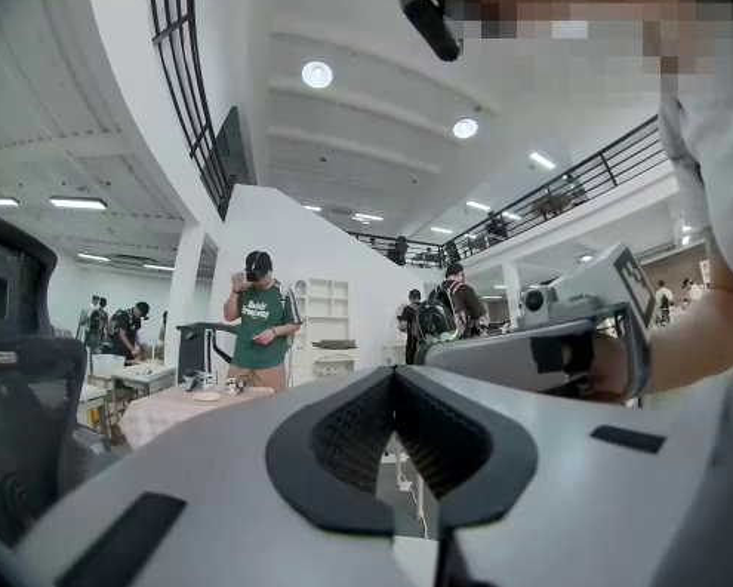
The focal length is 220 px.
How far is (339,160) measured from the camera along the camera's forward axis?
5.40m

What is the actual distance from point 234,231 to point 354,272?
222.0 cm

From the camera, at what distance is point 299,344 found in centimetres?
346.8

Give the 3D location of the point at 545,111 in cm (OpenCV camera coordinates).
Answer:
(402.4, -407.2, 308.7)

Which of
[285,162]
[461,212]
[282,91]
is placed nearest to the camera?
[282,91]

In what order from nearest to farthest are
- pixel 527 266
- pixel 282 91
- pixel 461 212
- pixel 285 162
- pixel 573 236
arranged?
1. pixel 573 236
2. pixel 282 91
3. pixel 527 266
4. pixel 285 162
5. pixel 461 212

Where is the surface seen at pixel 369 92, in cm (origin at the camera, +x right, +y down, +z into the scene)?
(-4.9, -419.3, 359.9)

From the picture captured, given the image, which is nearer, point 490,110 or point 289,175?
point 490,110

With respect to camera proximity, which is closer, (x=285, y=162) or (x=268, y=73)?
(x=268, y=73)

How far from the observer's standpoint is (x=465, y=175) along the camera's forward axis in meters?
5.46

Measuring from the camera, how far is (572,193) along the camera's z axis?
10.113 ft

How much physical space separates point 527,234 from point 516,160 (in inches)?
105.69

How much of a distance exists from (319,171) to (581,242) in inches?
266.48

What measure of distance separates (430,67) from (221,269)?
5.35 meters

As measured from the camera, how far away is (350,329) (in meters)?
3.82

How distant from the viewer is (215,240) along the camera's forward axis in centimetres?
317.9

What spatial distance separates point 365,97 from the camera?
3.70 meters

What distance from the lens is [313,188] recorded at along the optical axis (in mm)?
6457

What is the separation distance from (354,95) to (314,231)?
312.3 centimetres

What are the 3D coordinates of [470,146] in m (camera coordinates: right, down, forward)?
(2.618, -3.771, 4.577)

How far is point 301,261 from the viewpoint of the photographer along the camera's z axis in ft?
12.40

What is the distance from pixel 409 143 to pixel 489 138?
2.08 metres
